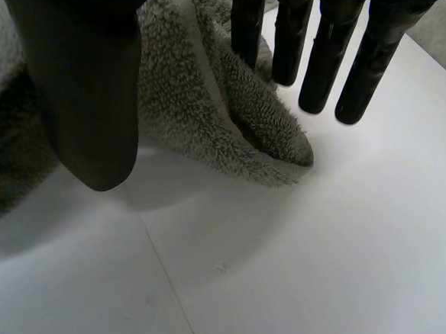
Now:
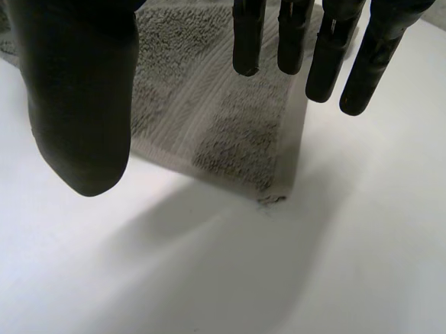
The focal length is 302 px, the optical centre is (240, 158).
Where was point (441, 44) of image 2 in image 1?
out of view
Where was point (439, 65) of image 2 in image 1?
out of view
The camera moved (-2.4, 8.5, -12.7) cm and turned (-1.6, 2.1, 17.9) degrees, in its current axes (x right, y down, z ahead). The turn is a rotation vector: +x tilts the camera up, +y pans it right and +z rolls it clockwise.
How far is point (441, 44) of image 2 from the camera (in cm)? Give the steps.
Same point in image 1: out of view, so can't triangulate
Depth ≈ 50.4 cm
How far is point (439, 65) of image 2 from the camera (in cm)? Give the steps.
Same point in image 1: out of view, so can't triangulate
Depth ≈ 44.8 cm
